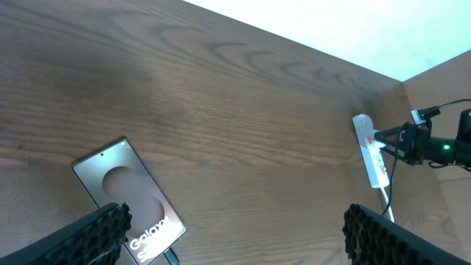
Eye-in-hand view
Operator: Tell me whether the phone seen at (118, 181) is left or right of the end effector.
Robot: left
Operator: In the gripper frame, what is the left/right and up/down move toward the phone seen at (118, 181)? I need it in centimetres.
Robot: 16.1 cm left, 12.8 cm down
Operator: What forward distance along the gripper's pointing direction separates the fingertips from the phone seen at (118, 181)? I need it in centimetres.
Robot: 18.9 cm
